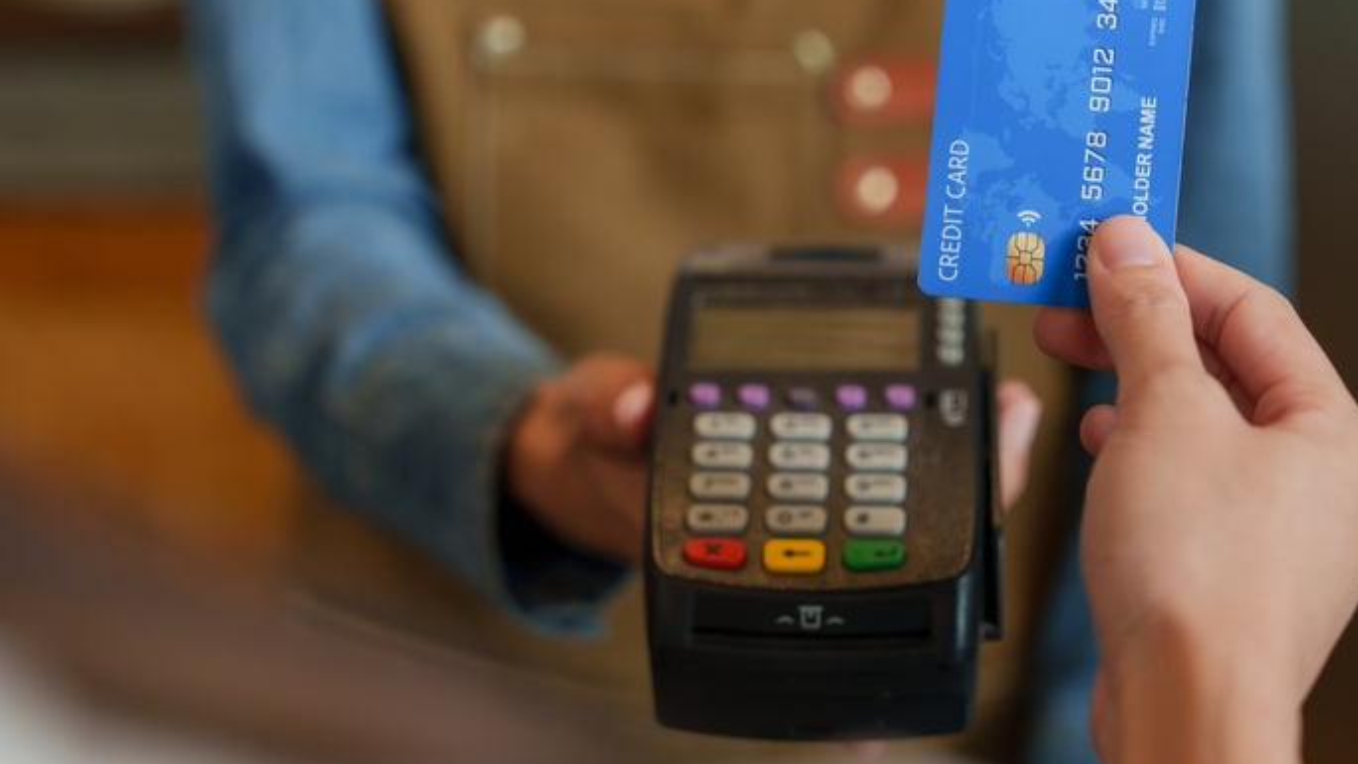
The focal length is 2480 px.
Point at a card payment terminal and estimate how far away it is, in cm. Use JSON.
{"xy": [820, 499], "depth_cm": 62.5}
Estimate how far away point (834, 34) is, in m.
0.87
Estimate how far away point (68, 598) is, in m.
0.44
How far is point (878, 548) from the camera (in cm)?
61.4
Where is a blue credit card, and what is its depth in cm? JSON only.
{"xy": [1053, 100], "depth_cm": 57.7}
